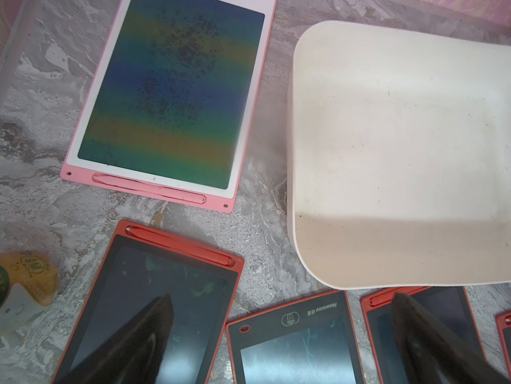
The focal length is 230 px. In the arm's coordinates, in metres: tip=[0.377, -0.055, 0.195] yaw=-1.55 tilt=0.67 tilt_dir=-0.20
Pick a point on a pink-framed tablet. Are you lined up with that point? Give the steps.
Pink-framed tablet: pixel (170, 85)
Going straight down, the gripper lands at: (255, 251)
Offset right in the image ≈ -0.108 m
Offset up in the image ≈ 0.186 m
Image right, in the arm's axes = (cos(yaw), sin(yaw)) = (cos(-1.55), sin(-1.55)) = (0.021, -1.000)
Image up, in the arm's axes = (-sin(yaw), cos(yaw)) = (1.000, 0.021)
Move = offset right × image right + offset up × image up = -0.108 × (0.021, -1.000) + 0.186 × (1.000, 0.021) = (0.184, 0.112) m
Goal = tip + move = (0.377, -0.055) + (0.184, 0.112) = (0.561, 0.057) m
Length of the move = √(0.184² + 0.112²) = 0.215 m
Lined up (within 0.02 m)? 0.215 ≥ 0.02, so no
